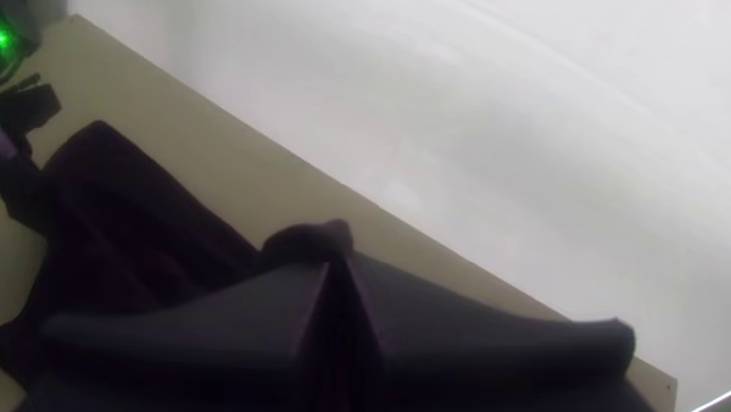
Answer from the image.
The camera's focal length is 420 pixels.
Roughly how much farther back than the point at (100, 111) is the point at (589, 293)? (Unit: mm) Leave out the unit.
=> 78
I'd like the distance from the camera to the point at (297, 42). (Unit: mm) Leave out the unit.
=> 570
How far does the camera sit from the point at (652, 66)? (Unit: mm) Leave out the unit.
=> 350
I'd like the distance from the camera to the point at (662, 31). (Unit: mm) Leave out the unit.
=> 322
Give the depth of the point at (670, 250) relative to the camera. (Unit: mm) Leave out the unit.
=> 459
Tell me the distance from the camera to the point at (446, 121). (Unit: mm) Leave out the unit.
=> 529
